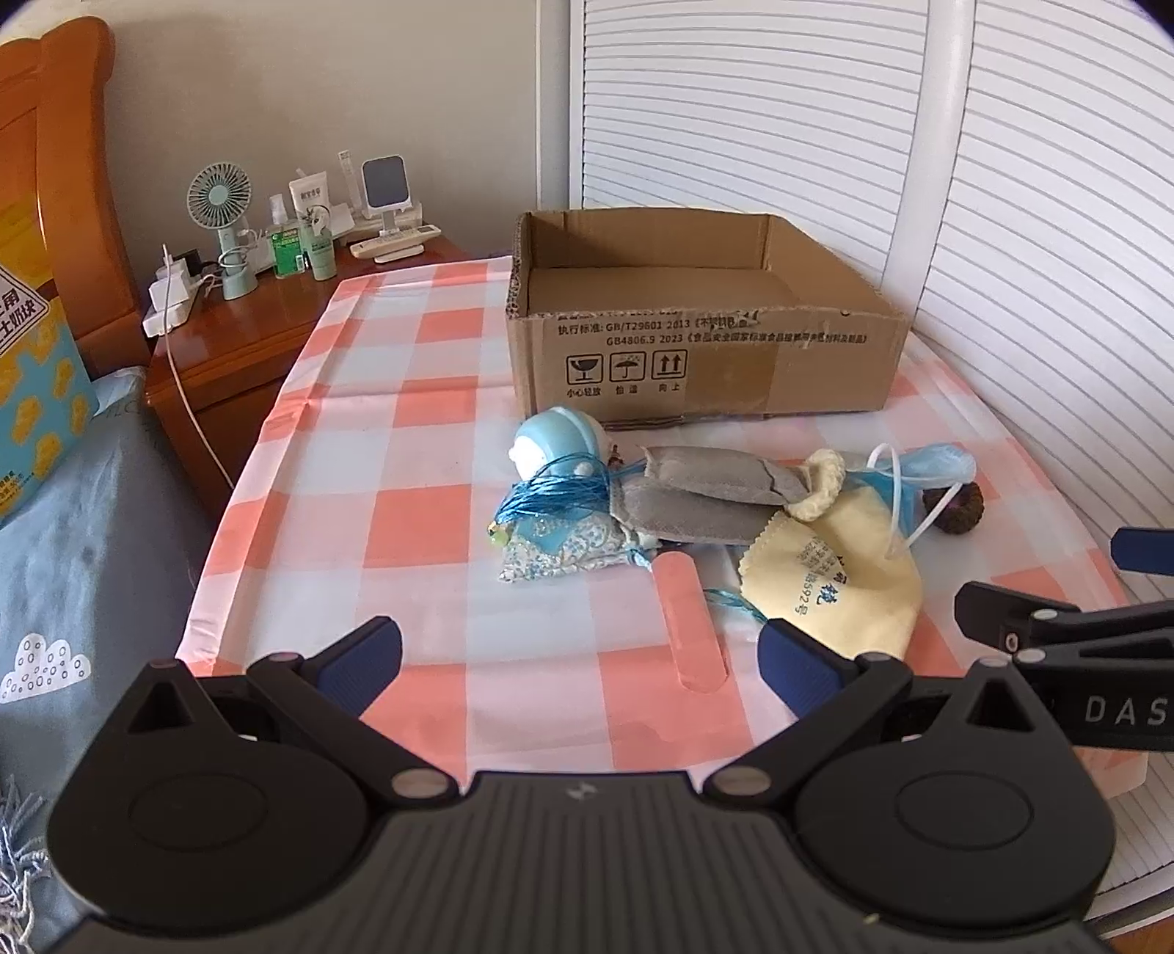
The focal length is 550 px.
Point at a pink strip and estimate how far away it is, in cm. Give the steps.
Pixel: (690, 624)
Endpoints: (666, 628), (710, 615)
Size in the image = sqrt((710 - 666)^2 + (628 - 615)^2) = 46 px
Physical size: about 2.0 cm
Distance = focal length * physical size / size in the image = 550 * 2.0 / 46 = 23.9 cm
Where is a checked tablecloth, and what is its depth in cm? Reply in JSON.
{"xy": [411, 470], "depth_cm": 31.2}
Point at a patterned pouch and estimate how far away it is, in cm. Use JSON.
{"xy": [565, 554], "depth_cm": 24.7}
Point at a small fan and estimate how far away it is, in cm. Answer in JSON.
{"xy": [220, 213], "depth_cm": 59.0}
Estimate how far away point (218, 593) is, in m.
0.242
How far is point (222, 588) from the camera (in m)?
0.244
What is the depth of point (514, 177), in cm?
98.7
